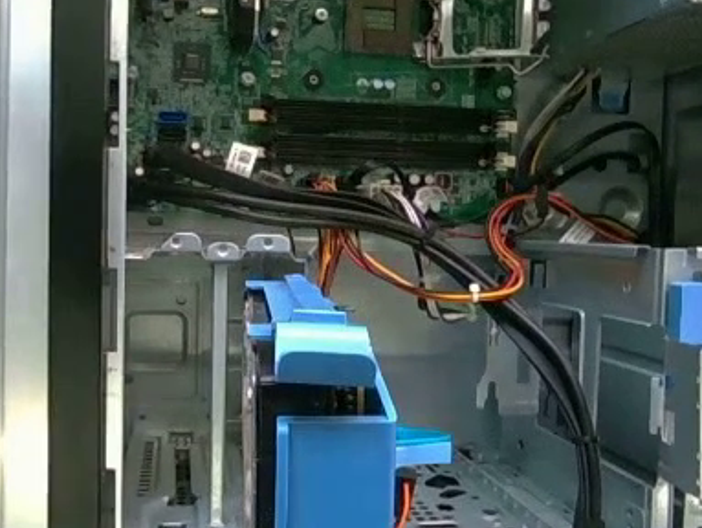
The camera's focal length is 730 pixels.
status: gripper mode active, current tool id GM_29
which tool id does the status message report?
the tool id reported is GM_29.
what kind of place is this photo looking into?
it's the inside of an opened metal computer case.
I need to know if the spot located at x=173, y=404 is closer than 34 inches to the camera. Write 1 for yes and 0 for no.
1
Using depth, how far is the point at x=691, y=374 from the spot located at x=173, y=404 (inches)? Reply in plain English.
10.8 inches or so.
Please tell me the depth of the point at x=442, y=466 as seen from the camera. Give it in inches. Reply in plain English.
Maybe 17.5 inches.
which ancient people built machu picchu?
the inca
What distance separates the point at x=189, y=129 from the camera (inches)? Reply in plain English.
Around 16.1 inches.
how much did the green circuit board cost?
i can't tell the price of the board from a photo.
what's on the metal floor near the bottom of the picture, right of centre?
a pattern of punched holes
